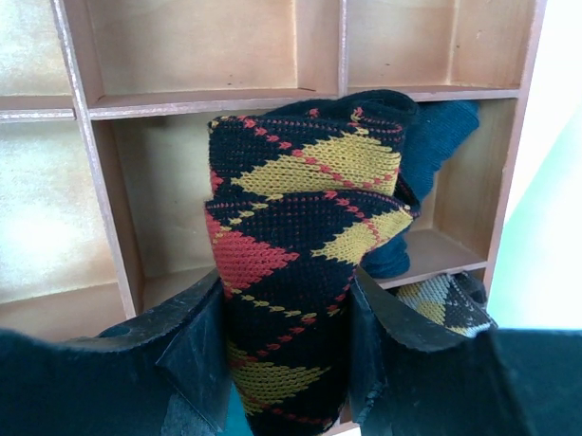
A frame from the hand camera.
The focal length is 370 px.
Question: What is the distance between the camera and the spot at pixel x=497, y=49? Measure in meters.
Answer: 0.165 m

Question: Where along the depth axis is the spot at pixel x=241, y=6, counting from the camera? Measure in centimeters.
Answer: 15.4 cm

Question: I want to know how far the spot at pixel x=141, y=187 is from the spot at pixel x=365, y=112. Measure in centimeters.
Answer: 11.1 cm

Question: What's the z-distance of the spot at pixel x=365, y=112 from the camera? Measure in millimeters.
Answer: 101 mm

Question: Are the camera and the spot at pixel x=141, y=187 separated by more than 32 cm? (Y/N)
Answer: N

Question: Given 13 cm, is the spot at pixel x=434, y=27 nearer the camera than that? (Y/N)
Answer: N

